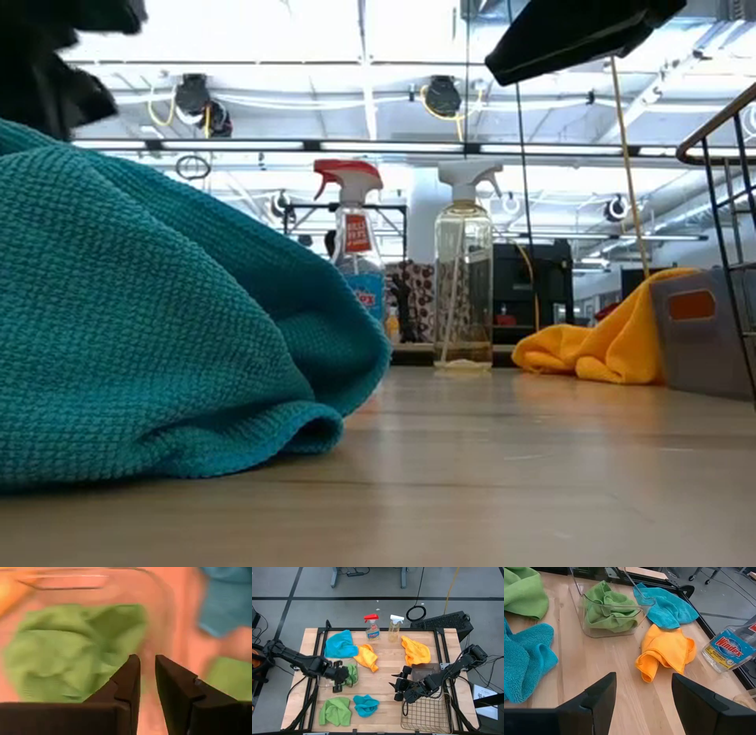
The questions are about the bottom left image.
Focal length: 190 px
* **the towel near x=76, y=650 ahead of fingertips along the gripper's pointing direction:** 66 mm
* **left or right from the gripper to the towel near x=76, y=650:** left
